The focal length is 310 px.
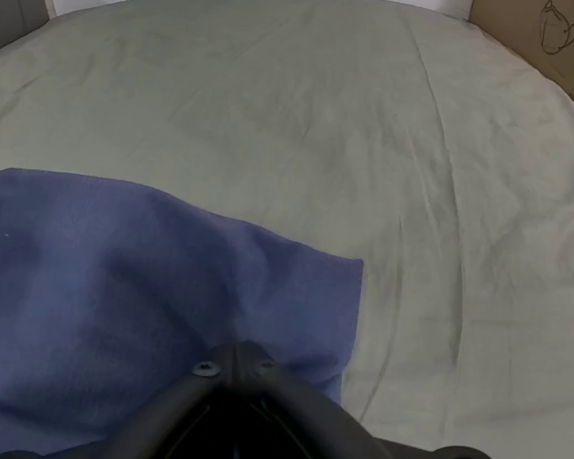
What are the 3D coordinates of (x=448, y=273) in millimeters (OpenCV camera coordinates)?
(89, 24, 158)

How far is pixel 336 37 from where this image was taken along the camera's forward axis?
1.328 ft

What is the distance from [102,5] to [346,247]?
1.211 metres

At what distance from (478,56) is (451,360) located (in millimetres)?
563

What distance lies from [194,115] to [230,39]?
0.703 feet

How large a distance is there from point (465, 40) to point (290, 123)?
57.4cm

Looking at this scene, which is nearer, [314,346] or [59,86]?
[314,346]

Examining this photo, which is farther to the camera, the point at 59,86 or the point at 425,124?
the point at 59,86

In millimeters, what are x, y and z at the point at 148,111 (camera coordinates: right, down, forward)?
(-119, -104, 241)

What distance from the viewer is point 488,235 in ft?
0.581

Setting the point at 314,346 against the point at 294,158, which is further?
the point at 294,158

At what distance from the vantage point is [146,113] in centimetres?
23.9

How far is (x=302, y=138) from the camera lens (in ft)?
0.736

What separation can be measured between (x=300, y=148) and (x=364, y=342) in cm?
13.6

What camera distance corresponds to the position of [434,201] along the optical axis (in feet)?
0.628

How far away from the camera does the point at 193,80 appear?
0.921 ft

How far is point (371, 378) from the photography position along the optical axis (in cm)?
12.6

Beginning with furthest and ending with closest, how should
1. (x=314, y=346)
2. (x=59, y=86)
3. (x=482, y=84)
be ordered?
(x=482, y=84) > (x=59, y=86) > (x=314, y=346)

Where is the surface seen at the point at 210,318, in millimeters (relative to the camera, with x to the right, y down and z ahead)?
(-30, 37, 122)

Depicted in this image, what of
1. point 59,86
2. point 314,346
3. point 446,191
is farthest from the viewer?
point 59,86

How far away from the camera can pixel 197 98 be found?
256 millimetres

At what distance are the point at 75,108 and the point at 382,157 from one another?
0.942 feet

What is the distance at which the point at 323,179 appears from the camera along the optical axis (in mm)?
197
